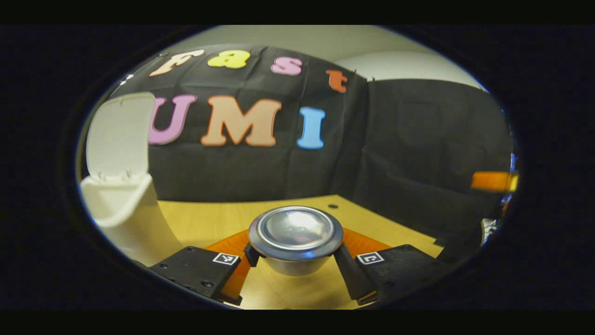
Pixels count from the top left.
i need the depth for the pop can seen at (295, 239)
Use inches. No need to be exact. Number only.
4
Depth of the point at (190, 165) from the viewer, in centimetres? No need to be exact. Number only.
52
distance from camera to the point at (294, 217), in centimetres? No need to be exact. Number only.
12
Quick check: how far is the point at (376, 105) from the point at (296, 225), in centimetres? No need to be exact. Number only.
105
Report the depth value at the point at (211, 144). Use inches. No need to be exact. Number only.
21
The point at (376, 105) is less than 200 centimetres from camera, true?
Yes.
